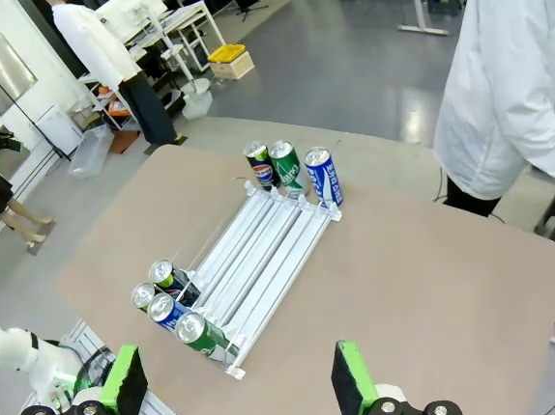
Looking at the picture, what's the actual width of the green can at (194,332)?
Close to 49 millimetres.
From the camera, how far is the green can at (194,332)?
Maybe 511 millimetres.
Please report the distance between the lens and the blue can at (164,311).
Approximately 557 millimetres.
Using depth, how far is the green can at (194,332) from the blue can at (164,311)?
Looks like 76 millimetres.
